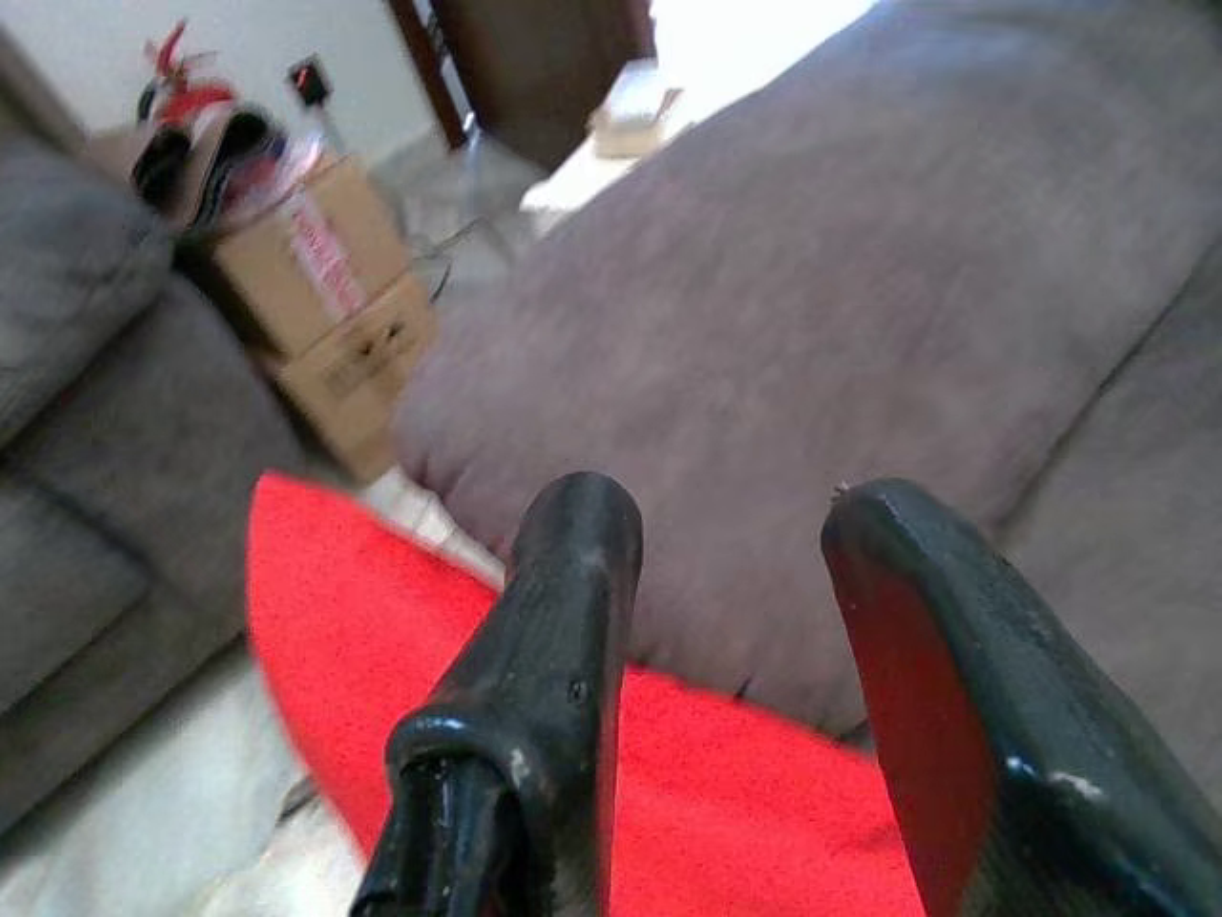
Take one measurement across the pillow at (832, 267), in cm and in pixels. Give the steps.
Real span ≈ 24.3 cm
Edges: (671, 147), (1064, 439)
Span in the image = √((1064 - 671)² + (439 - 147)²) = 490 px
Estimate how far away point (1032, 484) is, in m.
0.35
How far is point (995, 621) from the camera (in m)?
0.07
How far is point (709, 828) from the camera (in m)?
0.22
